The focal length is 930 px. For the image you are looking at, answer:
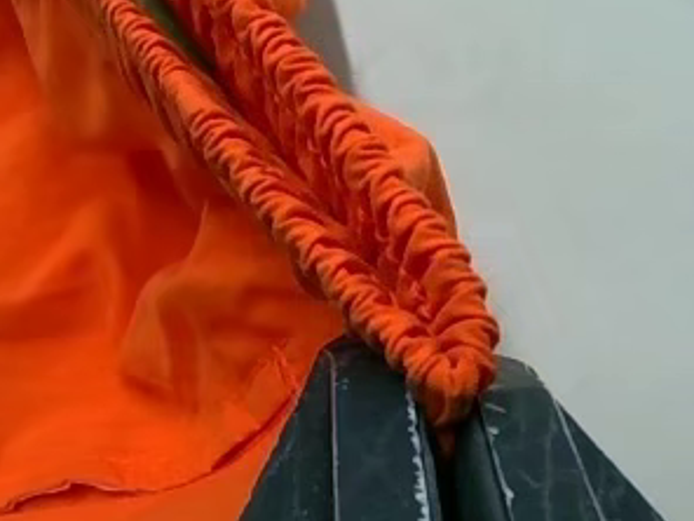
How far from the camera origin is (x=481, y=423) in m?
0.072

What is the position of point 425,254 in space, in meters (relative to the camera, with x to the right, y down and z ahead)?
(0.007, -0.001, 0.083)

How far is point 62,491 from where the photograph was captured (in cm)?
17.6

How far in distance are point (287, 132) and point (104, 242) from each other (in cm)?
11.4

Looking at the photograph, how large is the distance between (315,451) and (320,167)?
33 mm

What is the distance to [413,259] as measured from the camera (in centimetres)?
8.3

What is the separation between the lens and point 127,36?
0.360 ft

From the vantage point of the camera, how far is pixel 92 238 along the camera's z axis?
20.0cm

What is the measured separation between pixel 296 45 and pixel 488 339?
0.039 metres

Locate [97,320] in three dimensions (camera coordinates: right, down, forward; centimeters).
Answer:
(-5.3, 1.3, 19.6)

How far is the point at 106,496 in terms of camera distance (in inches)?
6.83

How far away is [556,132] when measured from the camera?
24.5cm

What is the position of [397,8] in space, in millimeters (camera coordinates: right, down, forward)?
(14, -72, 269)

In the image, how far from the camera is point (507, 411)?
0.072m

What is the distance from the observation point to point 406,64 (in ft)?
0.849

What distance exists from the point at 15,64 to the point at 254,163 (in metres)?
0.152
